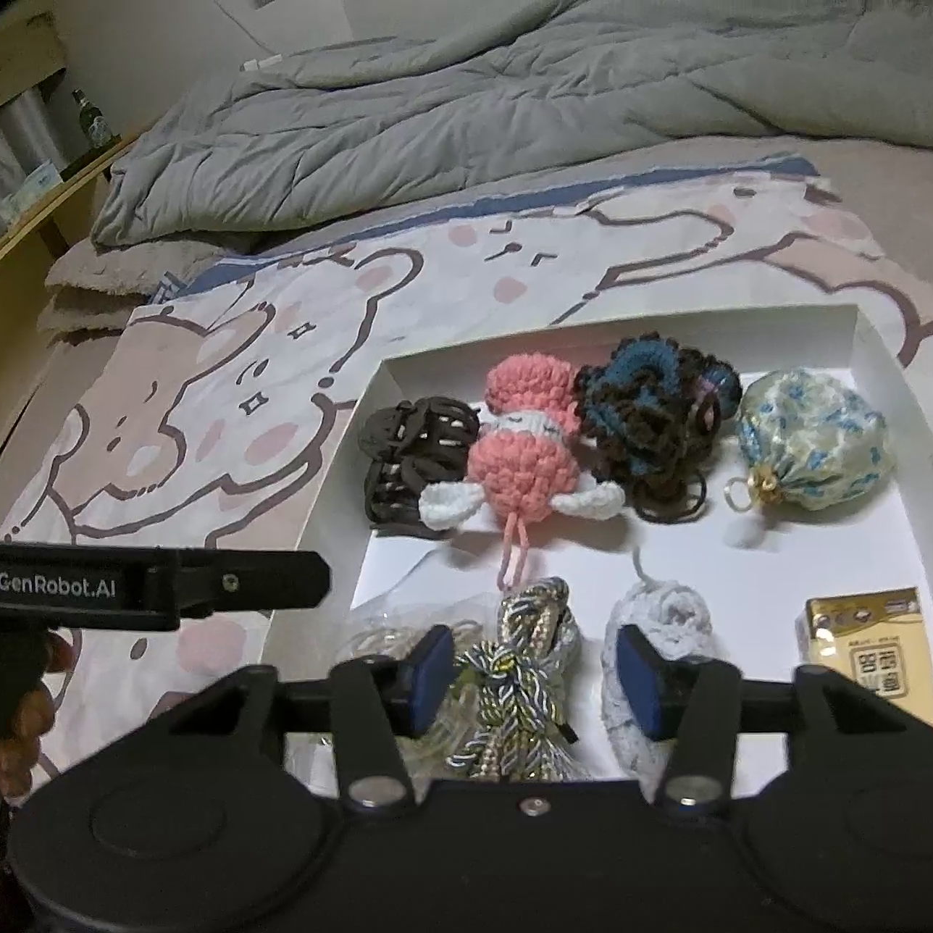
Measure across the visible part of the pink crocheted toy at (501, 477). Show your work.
Physical size ≈ 9.5 cm
Endpoints: (429, 527), (579, 424)
Apparent size = sqrt((579 - 429)^2 + (527 - 424)^2) = 182 px
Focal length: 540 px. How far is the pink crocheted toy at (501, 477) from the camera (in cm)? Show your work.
Distance = focal length * physical size / apparent size = 540 * 9.5 / 182 = 28.2 cm
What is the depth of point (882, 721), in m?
0.066
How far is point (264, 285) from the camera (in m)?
0.583
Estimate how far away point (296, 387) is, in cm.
43.7
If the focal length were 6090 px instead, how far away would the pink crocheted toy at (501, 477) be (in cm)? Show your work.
Distance = focal length * physical size / apparent size = 6090 * 9.5 / 182 = 317.9 cm
